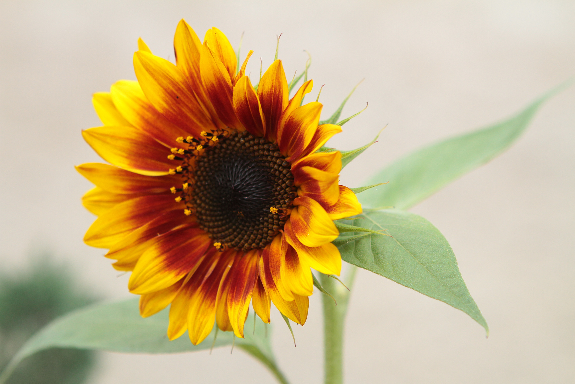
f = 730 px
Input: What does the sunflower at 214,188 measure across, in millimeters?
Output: About 130 millimeters
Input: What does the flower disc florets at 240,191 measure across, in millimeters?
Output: About 50 millimeters
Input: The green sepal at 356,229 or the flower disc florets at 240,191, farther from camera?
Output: The flower disc florets
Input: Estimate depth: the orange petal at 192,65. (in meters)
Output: About 0.292 meters
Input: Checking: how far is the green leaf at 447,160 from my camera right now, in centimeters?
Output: About 39.3 centimeters
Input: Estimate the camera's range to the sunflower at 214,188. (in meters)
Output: About 0.332 meters
